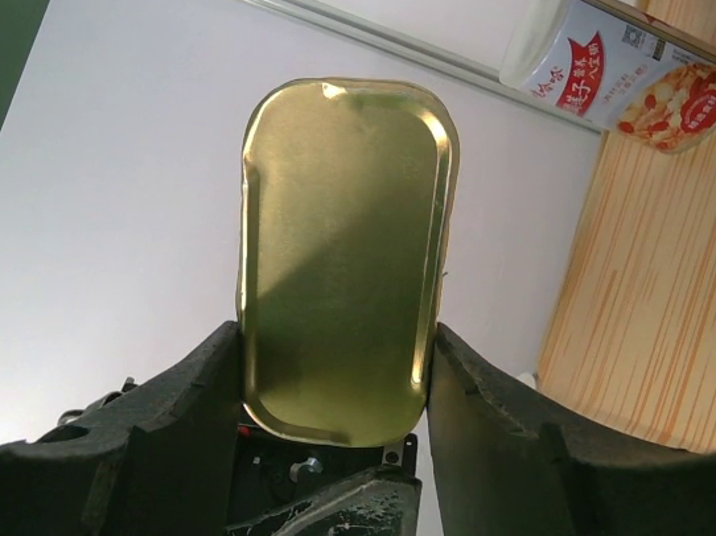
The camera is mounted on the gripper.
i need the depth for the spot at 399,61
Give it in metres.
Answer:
~0.867 m.
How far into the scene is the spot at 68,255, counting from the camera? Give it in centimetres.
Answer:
~73.6 cm.
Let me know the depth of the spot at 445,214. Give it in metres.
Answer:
~0.117 m.
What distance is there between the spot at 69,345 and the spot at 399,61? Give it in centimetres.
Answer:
~68.2 cm.
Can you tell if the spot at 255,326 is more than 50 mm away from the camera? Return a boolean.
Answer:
True
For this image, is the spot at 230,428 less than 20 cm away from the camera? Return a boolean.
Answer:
True
